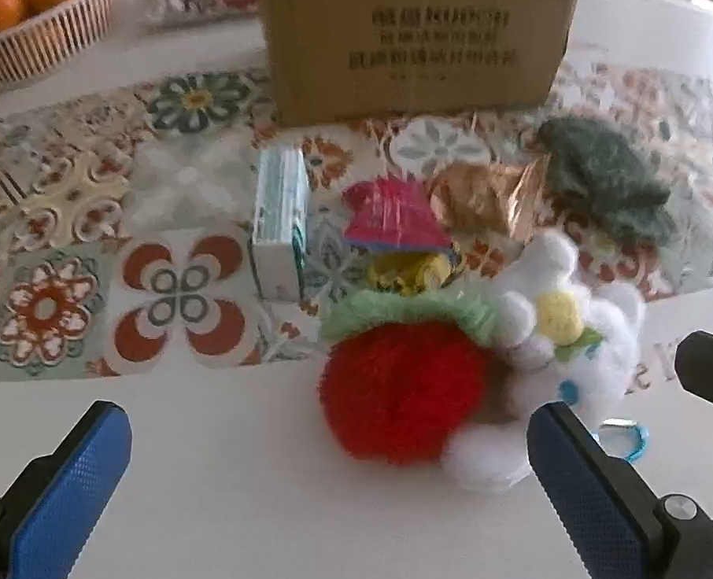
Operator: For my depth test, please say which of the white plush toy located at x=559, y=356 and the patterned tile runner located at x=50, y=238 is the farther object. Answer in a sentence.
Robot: As for the white plush toy located at x=559, y=356 and the patterned tile runner located at x=50, y=238, the farther away is the patterned tile runner.
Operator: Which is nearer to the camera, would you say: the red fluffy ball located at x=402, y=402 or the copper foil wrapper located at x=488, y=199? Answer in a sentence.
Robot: Measured from the camera, the closer of the red fluffy ball located at x=402, y=402 and the copper foil wrapper located at x=488, y=199 is the red fluffy ball.
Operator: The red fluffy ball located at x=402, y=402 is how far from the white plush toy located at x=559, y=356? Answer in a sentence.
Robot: The red fluffy ball located at x=402, y=402 lies at a distance from the white plush toy located at x=559, y=356 of about 74 mm.
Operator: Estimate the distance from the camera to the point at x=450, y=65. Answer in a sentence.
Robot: Along the camera's viewing axis, the point at x=450, y=65 is 331 mm out.
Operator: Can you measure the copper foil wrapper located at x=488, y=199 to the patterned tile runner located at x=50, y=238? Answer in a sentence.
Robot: Going straight from the copper foil wrapper located at x=488, y=199 to the patterned tile runner located at x=50, y=238 covers 295 mm.
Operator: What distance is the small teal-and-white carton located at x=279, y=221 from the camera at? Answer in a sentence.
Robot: Along the camera's viewing axis, the small teal-and-white carton located at x=279, y=221 is 238 mm out.
